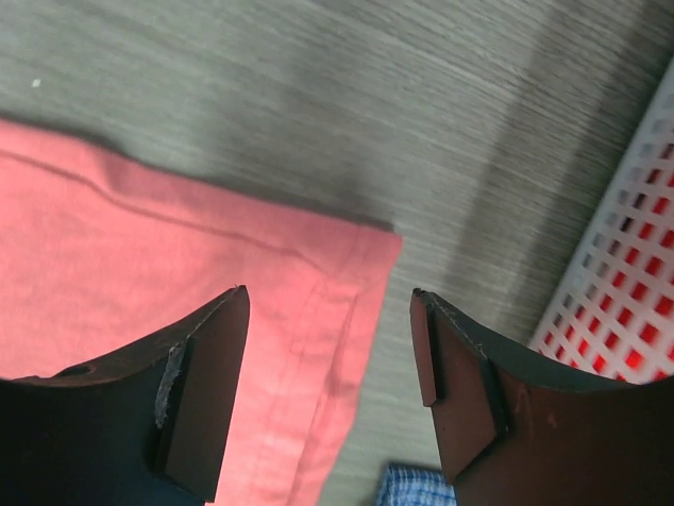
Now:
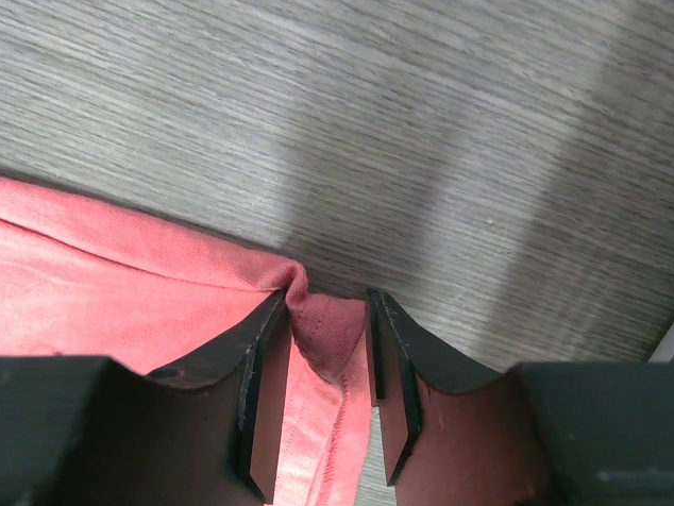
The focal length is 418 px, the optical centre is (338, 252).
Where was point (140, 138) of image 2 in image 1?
[189, 93]
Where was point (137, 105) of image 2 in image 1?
[189, 65]
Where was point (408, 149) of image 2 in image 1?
[403, 108]
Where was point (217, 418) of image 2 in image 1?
on the gripper
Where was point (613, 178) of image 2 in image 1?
[542, 132]
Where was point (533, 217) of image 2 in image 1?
[489, 161]
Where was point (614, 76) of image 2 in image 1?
[541, 59]
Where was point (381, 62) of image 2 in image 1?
[384, 40]
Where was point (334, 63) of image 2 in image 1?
[350, 39]
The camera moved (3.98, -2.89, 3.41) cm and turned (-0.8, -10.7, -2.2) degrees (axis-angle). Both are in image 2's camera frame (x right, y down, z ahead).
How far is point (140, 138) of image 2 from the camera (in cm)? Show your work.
In image 1: (189, 93)
Lens distortion: small
Without the rotation = (189, 93) rotated by (0.8, 10.7, 2.2) degrees = (278, 90)
Parallax in x = 278 - 140 = 138 px
Pixels from centre = 278 - 338 = -60 px
Depth = (focal length * move right - pixels from centre * move ahead) / parallax = (418 * 3.98 - (-60) * 3.41) / 138 = (1663.64 - (-204.6)) / 138 = 1868.24 / 138 = 13.5 cm
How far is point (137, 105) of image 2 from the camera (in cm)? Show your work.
In image 1: (189, 65)
Lens distortion: small
Without the rotation = (189, 65) rotated by (0.8, 10.7, 2.2) degrees = (279, 63)
Parallax in x = 279 - 137 = 142 px
Pixels from centre = 279 - 338 = -59 px
Depth = (focal length * move right - pixels from centre * move ahead) / parallax = (418 * 3.98 - (-59) * 3.41) / 142 = (1663.64 - (-201.19)) / 142 = 1864.83 / 142 = 13.1 cm
